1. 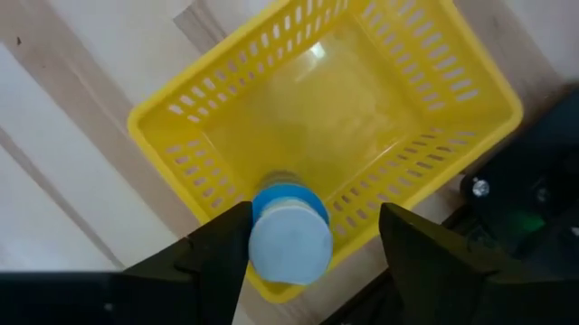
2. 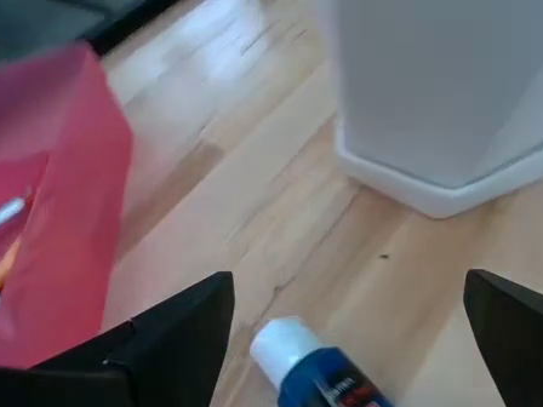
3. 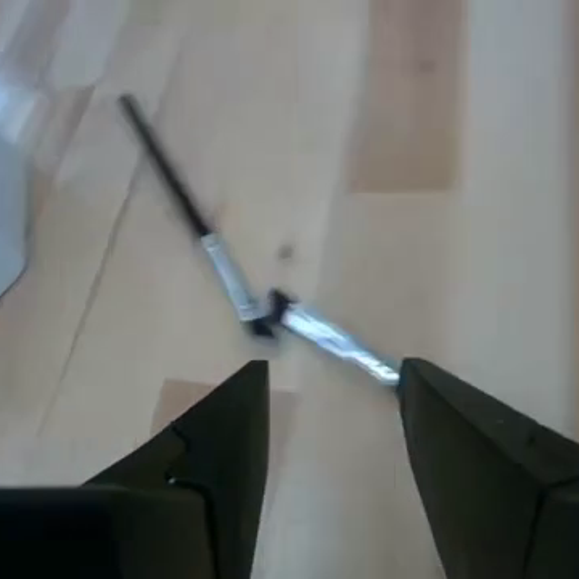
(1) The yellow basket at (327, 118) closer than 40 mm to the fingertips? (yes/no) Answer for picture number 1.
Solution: No
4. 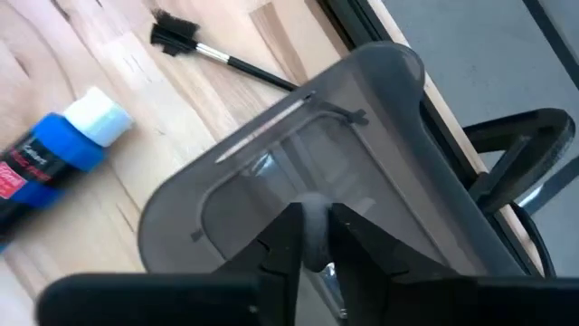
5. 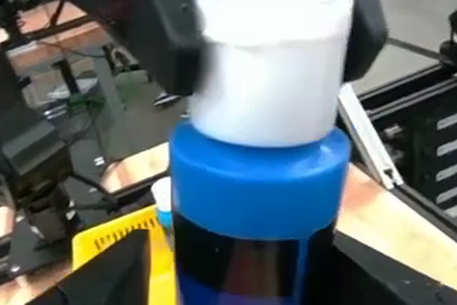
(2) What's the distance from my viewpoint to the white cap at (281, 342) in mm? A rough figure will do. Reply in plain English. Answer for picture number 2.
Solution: Somewhere near 159 mm.
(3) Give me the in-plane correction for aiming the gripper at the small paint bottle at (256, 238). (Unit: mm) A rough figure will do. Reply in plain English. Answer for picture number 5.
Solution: Correction is 0 mm to the right and 19 mm up.
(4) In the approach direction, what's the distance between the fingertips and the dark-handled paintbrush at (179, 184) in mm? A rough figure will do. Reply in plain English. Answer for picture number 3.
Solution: 117 mm along the approach axis.
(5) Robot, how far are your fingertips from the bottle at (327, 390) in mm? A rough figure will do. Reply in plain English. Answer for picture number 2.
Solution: Roughly 52 mm.
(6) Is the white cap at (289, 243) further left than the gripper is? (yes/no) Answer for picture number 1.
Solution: Yes
